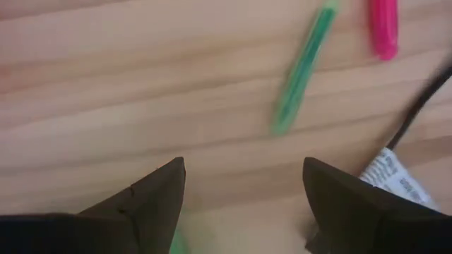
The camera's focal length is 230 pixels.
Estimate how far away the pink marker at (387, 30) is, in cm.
13.5
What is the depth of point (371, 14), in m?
0.14
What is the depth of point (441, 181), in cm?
18.0
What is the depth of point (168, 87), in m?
0.15
